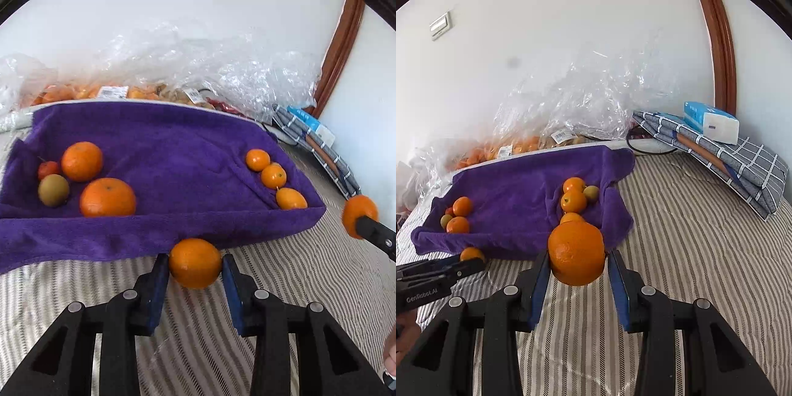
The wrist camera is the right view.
Question: I'd like to know how much farther the plain white wall at (544,61) is than the bed at (712,244) from where the camera is.
Answer: 19.9 cm

Question: Between the spot at (588,158) and the spot at (462,261), which is at greater depth?
Answer: the spot at (588,158)

Question: Is the spot at (539,85) nearer the camera than the spot at (464,175), or is it the reverse?
Answer: the spot at (464,175)

Question: In this picture, how far from the camera is the spot at (729,140)?
Answer: 29.8 cm

Question: Does the spot at (580,256) lie farther from the camera than the spot at (490,145)? Answer yes or no.
Answer: no

